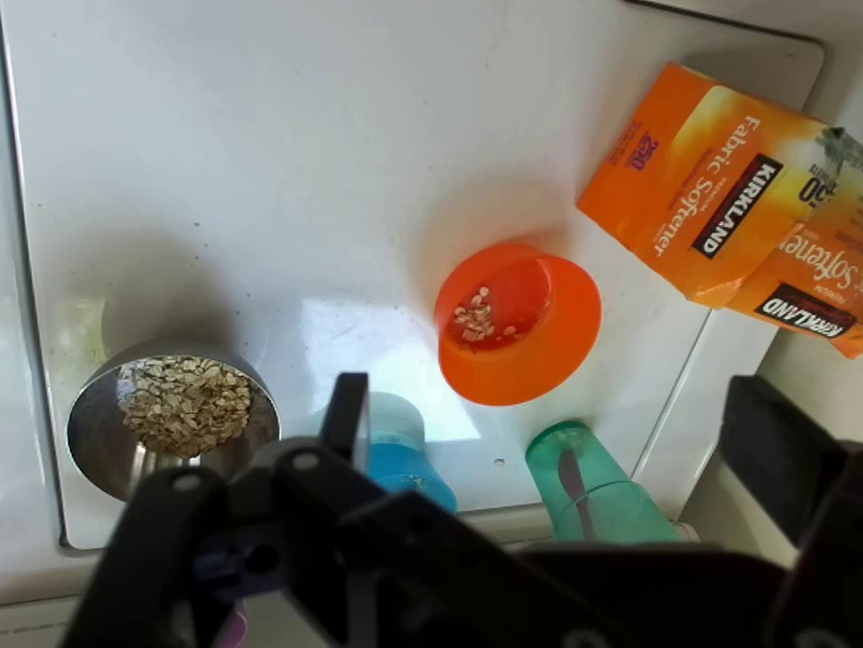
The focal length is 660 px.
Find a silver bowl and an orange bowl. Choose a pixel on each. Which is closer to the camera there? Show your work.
Silver bowl: at (115, 460), depth: about 41.3 cm
Orange bowl: at (519, 300), depth: about 47.4 cm
Compare the depths: 41.3 < 47.4
Answer: silver bowl
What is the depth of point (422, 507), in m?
0.095
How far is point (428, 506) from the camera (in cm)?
9.5
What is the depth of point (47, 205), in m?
0.367
